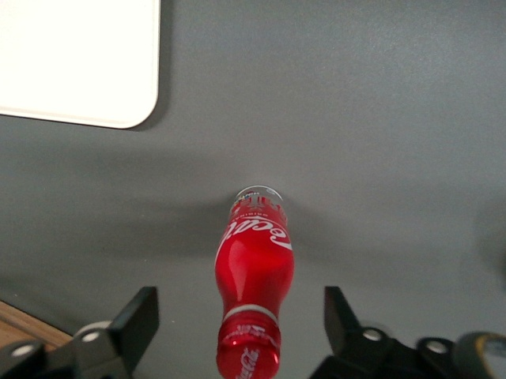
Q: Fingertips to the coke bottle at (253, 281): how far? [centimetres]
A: 1.0 centimeters
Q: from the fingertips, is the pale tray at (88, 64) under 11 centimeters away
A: no
